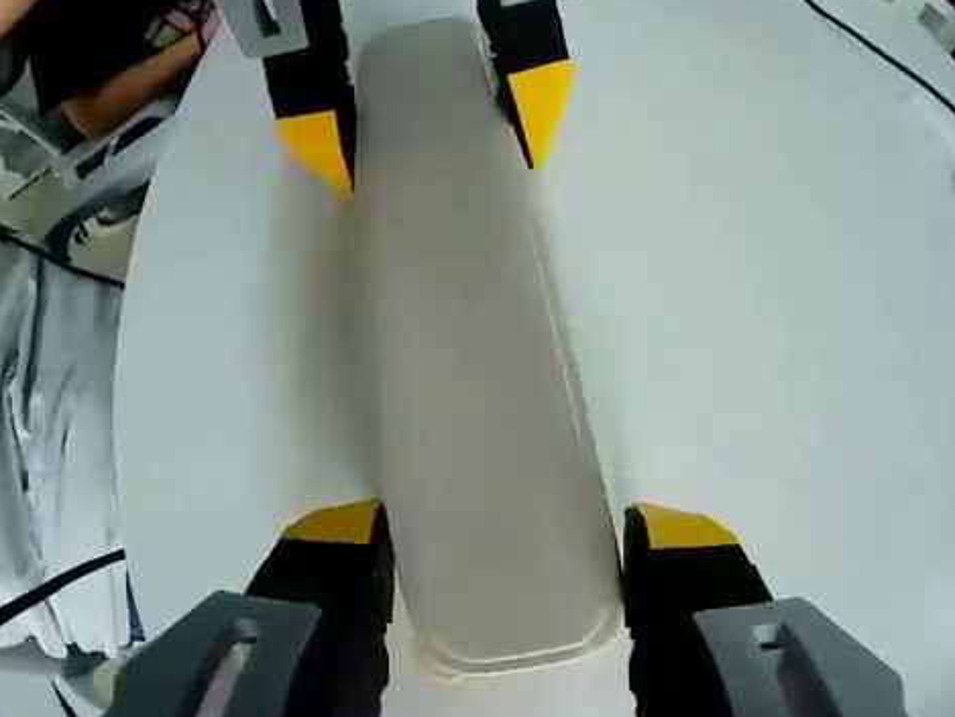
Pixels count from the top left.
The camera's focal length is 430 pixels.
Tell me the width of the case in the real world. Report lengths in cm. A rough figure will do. 5
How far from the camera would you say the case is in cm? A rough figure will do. 10
